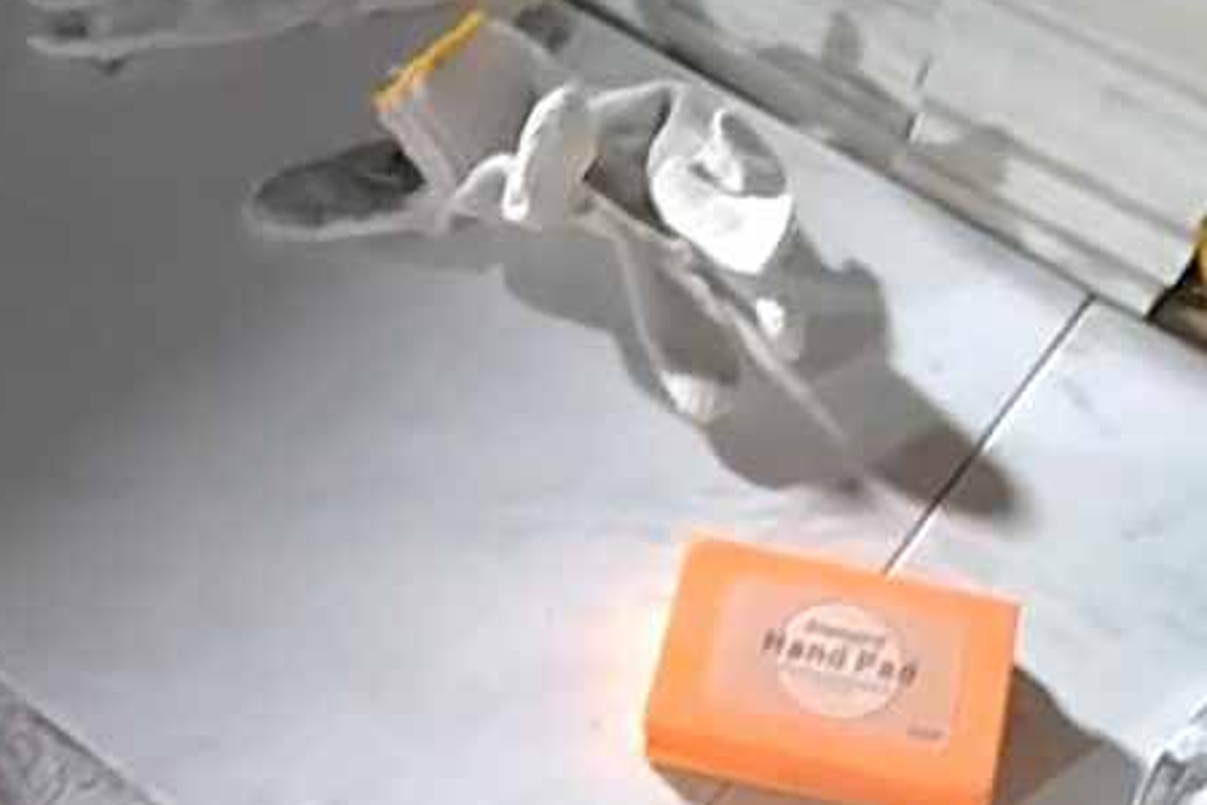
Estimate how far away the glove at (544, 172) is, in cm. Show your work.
Edges: (261, 182), (842, 439)
Real size ≈ 20.1 cm
Apparent size = √((842 - 261)² + (439 - 182)²) = 635 px
Focal length ≈ 1660 px
Depth = focal length × real size / apparent size = 1660 × 20.1 / 635 = 52.5 cm
